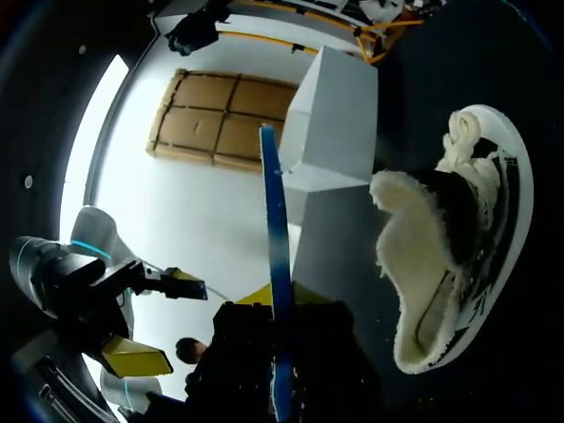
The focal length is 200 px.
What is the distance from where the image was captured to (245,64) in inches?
58.17

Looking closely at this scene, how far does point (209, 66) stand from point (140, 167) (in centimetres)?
111.3

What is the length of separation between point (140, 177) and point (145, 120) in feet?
1.724

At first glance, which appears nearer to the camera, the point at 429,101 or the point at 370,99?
the point at 429,101

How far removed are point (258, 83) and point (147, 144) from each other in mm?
1012

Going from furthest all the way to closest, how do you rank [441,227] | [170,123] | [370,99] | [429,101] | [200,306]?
1. [200,306]
2. [170,123]
3. [370,99]
4. [429,101]
5. [441,227]

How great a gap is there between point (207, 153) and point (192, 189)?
0.991 ft

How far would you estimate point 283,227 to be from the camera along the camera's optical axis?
0.083m

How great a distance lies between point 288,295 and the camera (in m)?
0.078

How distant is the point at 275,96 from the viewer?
141.5 cm

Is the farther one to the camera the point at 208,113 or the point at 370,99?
the point at 208,113

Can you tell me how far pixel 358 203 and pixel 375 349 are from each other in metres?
0.273

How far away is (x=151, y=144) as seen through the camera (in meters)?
1.268

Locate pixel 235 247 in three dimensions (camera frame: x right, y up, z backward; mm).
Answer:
(-356, -275, -1499)

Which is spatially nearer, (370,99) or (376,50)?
(370,99)

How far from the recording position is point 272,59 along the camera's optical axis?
1.508 m

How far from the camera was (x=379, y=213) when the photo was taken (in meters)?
0.310

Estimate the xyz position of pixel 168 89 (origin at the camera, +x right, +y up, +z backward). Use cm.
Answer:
(-95.9, 102.8, -127.7)

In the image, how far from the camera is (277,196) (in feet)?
0.288

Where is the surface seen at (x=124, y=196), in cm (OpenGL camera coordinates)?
(-133.9, 13.1, -132.3)

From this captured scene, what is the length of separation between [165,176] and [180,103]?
0.610m

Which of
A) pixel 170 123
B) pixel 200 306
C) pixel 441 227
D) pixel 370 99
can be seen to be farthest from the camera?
pixel 200 306

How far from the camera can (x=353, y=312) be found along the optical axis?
312 mm
